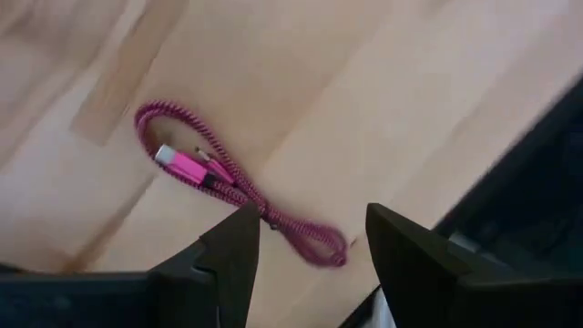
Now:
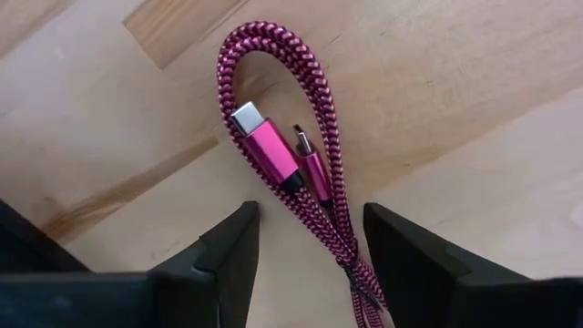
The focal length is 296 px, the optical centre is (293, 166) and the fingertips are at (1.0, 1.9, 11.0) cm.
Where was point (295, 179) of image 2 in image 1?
[209, 178]
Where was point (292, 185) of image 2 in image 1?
[208, 182]
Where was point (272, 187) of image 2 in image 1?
[198, 187]
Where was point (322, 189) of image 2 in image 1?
[228, 177]
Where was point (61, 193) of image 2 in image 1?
[66, 247]
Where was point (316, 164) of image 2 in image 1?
[217, 165]
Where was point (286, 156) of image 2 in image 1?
[197, 167]
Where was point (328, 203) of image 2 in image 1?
[235, 184]
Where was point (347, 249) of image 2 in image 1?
[256, 204]
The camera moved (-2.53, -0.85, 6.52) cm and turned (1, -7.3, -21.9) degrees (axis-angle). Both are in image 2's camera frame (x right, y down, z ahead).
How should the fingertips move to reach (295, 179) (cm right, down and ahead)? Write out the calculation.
Same point in image 1: (209, 178)
Lens distortion: small
With the camera's turn undone = (209, 178) rotated by (-1, 7.3, 21.9) degrees = (248, 158)
Shift in x = 248 - 295 = -47 px
Pixels from centre = 248 - 293 = -45 px
Depth = (focal length · move right - pixels from centre · move ahead) / shift = (296 · (-2.53) - (-45) · 6.52) / (-47) = (-748.88 - (-293.4)) / (-47) = -455.48 / (-47) = 9.7 cm
Right of the camera = (x - centre x) · depth / focal length = (295 - 293) · 9.7 / 296 = 0.1 cm
Down from the camera = (y - centre y) · depth / focal length = (179 - 166) · 9.7 / 296 = 0.4 cm
From the fingertips = (right, down, depth) - fingertips = (0.1, 0.4, 9.7) - (1.0, 1.9, 11.0) = (-0.9, -1.5, -1.3) cm
Between the fingers? no
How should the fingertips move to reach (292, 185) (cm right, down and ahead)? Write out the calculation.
Same point in image 1: (208, 182)
Lens distortion: small
With the camera's turn undone = (208, 182) rotated by (-1, 7.3, 21.9) degrees = (246, 162)
Shift in x = 246 - 292 = -46 px
Pixels from centre = 246 - 293 = -47 px
Depth = (focal length · move right - pixels from centre · move ahead) / shift = (296 · (-2.53) - (-47) · 6.52) / (-46) = (-748.88 - (-306.44)) / (-46) = -442.44 / (-46) = 9.6 cm
Right of the camera = (x - centre x) · depth / focal length = (292 - 293) · 9.6 / 296 = 0.0 cm
Down from the camera = (y - centre y) · depth / focal length = (185 - 166) · 9.6 / 296 = 0.6 cm
From the fingertips = (right, down, depth) - fingertips = (0.0, 0.6, 9.6) - (1.0, 1.9, 11.0) = (-1.0, -1.3, -1.4) cm
Between the fingers? maybe
